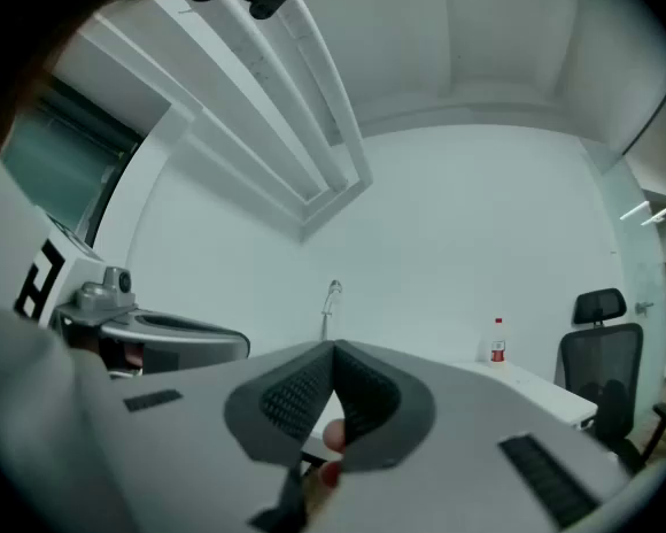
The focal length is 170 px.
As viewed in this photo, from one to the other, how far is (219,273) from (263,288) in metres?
0.260

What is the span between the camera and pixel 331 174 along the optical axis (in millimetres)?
1030

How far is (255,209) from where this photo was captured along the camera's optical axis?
856mm

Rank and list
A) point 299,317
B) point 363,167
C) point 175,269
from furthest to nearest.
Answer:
point 299,317, point 363,167, point 175,269

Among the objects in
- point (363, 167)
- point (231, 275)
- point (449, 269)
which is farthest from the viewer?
point (363, 167)

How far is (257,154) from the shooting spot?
84.6 centimetres

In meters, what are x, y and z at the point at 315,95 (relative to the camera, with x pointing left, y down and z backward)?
(0.178, -1.761, -1.324)

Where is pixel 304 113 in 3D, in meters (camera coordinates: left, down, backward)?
(0.130, -0.717, -0.636)

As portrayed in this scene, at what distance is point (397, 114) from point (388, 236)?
1.382 meters

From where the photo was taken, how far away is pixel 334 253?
1093 millimetres

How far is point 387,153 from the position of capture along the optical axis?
1.101 m

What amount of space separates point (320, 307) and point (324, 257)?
1.028 ft

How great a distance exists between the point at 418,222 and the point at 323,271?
2.132ft

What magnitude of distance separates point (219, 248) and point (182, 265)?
0.594 feet

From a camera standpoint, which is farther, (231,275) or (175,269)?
(231,275)

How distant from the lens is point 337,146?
130.5cm

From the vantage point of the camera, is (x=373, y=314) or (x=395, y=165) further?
(x=395, y=165)

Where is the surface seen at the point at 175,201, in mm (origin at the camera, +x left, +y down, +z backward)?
(588, -233, -482)

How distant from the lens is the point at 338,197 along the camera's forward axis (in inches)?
46.39

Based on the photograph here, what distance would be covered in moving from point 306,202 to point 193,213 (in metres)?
0.851

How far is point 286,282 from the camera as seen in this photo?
1.048 metres

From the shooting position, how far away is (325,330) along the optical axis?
2.789 ft

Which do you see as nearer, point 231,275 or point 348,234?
point 231,275
